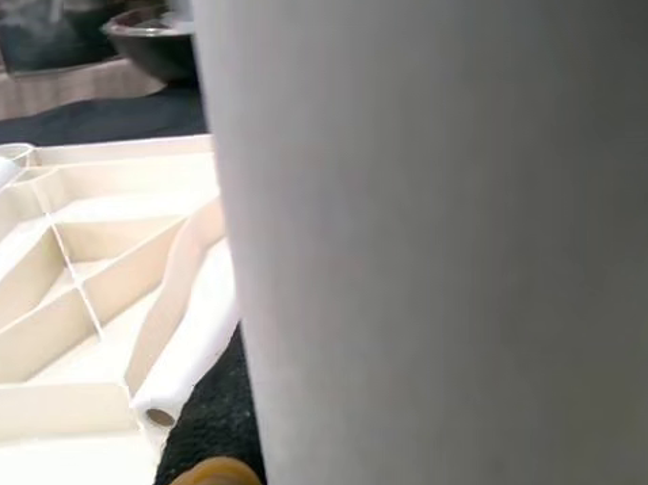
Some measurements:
front-most of the surface at (237, 470), the surface at (378, 98) - The surface at (378, 98)
camera depth of the surface at (239, 248) - 2.5in
the surface at (354, 58) to the surface at (529, 148) dist - 0.6in
